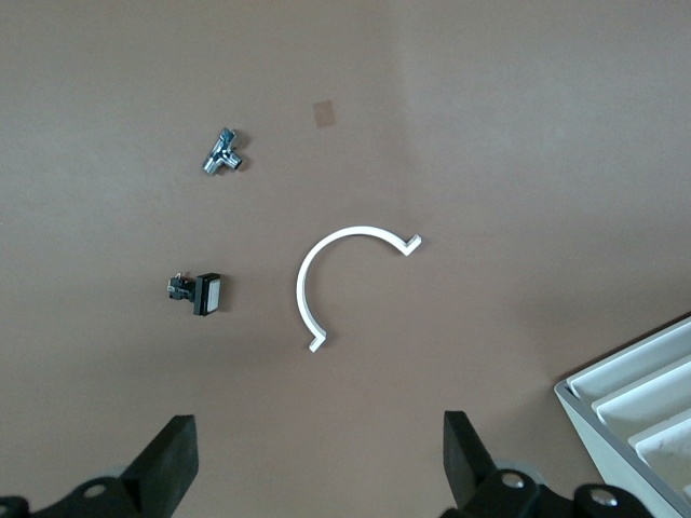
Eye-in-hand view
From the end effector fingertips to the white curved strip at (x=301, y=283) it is 36 centimeters.
